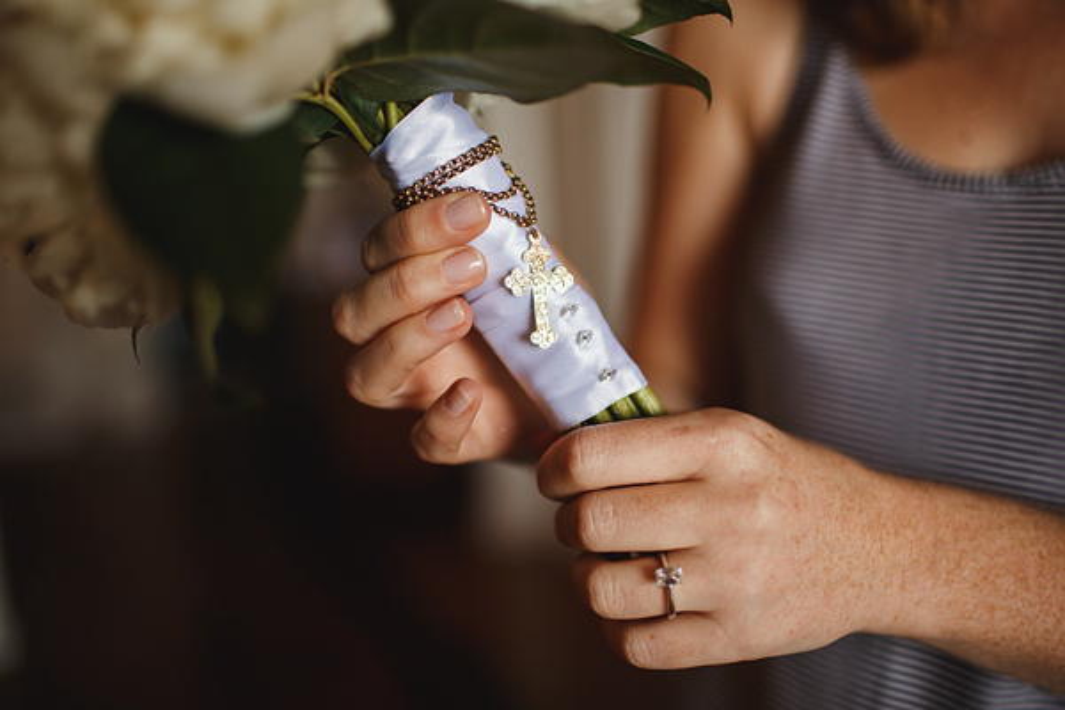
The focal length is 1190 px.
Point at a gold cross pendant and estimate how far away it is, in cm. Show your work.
Position in the image: (538, 286)
Endpoints: (533, 228), (545, 348)
Size in pixels = √((545 - 533)² + (348 - 228)²) = 121 px
True size ≈ 3.7 cm
Distance = focal length × true size / size in pixels = 1190 × 3.7 / 121 = 36.4 cm
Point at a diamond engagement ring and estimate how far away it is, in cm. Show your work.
Position in the image: (668, 583)
Endpoints: (664, 552), (671, 618)
Size in pixels = √((671 - 664)² + (618 - 552)²) = 66 px
True size ≈ 2.0 cm
Distance = focal length × true size / size in pixels = 1190 × 2.0 / 66 = 36.1 cm
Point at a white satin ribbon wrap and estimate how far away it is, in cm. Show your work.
Position in the image: (503, 247)
Endpoints: (410, 112), (599, 410)
Size in pixels = √((599 - 410)² + (410 - 112)²) = 353 px
True size ≈ 10.8 cm
Distance = focal length × true size / size in pixels = 1190 × 10.8 / 353 = 36.4 cm
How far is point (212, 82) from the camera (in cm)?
24.2
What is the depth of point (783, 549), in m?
0.360
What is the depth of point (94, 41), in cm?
24.6
